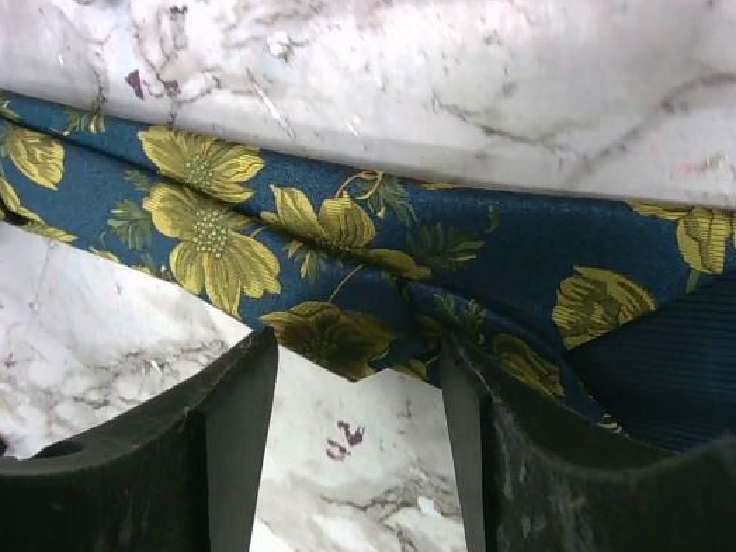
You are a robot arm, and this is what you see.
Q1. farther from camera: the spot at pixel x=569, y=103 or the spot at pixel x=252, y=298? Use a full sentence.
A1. Of the spot at pixel x=569, y=103 and the spot at pixel x=252, y=298, the one with the larger depth is the spot at pixel x=252, y=298.

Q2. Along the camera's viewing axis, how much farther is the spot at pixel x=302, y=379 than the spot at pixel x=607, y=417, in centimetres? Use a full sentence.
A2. The range offset of the spot at pixel x=302, y=379 beyond the spot at pixel x=607, y=417 is 6.0 cm.

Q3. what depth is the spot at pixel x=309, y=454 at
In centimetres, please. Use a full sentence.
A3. The camera depth at the spot at pixel x=309, y=454 is 19.8 cm.

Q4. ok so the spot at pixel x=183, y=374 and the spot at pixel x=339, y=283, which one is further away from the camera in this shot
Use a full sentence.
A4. Of the two, the spot at pixel x=183, y=374 and the spot at pixel x=339, y=283, the farther is the spot at pixel x=183, y=374.

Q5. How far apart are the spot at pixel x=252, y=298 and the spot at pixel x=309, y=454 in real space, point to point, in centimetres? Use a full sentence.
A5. From the spot at pixel x=252, y=298 to the spot at pixel x=309, y=454 it is 7.1 cm.

